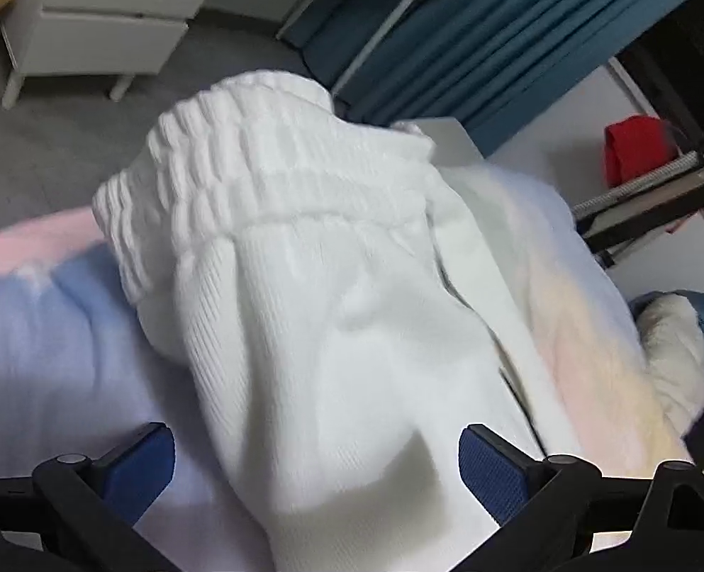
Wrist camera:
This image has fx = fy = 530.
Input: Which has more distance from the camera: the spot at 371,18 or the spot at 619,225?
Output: The spot at 371,18
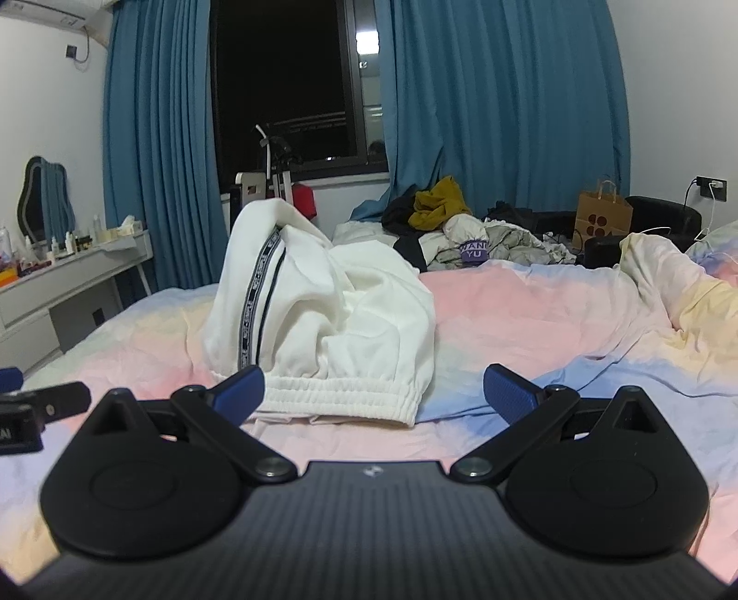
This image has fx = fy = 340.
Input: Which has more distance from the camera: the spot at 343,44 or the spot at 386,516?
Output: The spot at 343,44
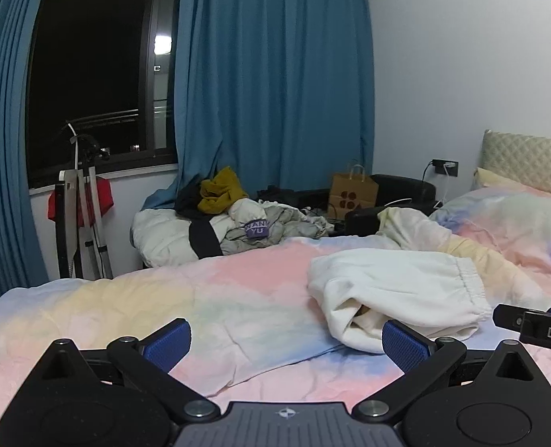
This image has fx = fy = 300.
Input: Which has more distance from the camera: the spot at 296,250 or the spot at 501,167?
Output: The spot at 501,167
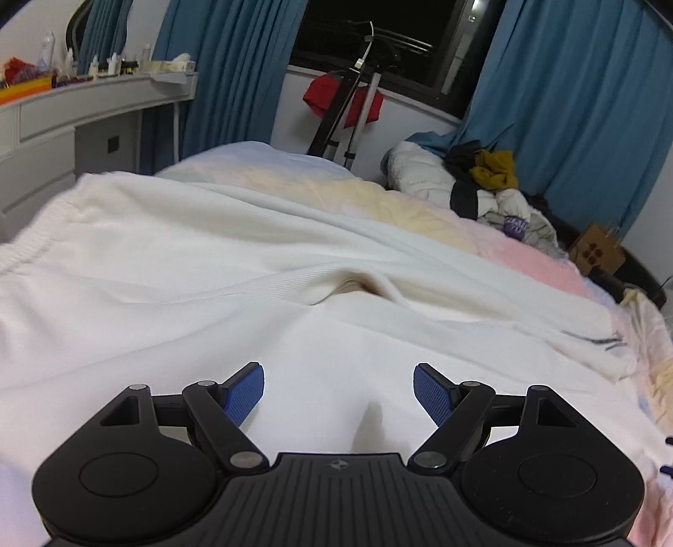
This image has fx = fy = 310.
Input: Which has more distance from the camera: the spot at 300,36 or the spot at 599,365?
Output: The spot at 300,36
